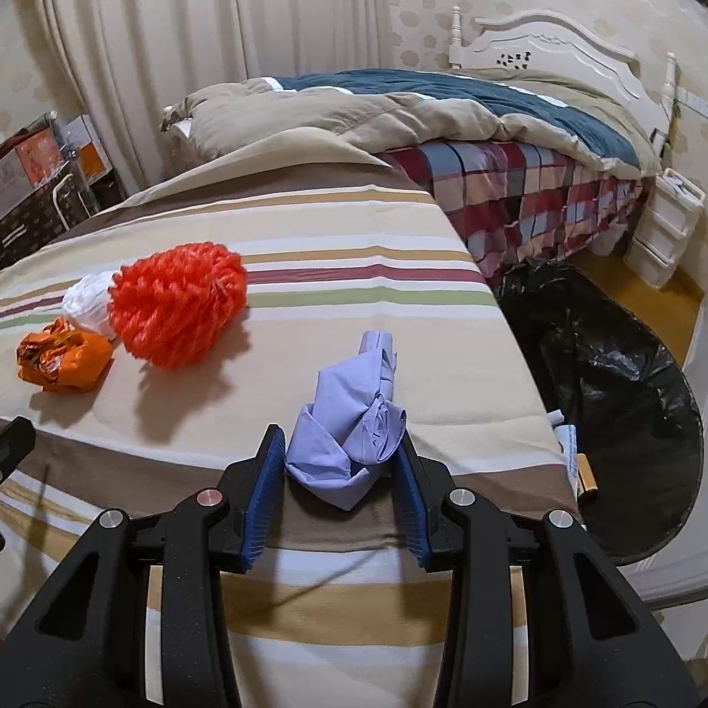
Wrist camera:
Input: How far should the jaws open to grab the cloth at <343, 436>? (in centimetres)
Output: About 3.3 cm across.
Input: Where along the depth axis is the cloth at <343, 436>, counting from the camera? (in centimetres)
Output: Close to 10.9 cm.
